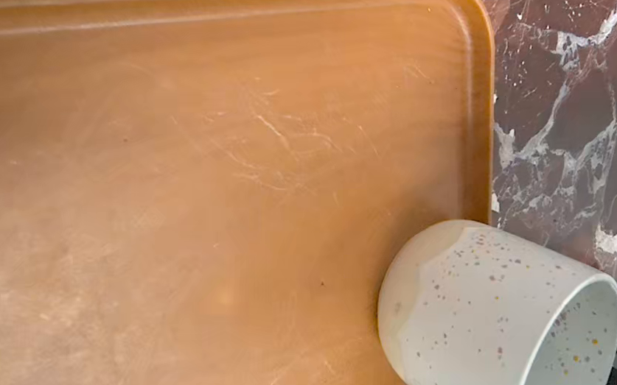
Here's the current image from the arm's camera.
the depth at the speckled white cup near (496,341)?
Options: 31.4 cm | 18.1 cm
18.1 cm
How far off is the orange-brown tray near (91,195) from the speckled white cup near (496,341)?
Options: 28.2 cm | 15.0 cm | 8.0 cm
15.0 cm
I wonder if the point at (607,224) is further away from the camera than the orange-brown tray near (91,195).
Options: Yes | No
Yes
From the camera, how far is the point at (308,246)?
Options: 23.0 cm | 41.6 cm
23.0 cm
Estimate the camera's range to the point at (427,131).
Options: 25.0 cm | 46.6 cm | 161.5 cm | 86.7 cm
25.0 cm
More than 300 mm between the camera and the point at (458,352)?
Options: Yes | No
No
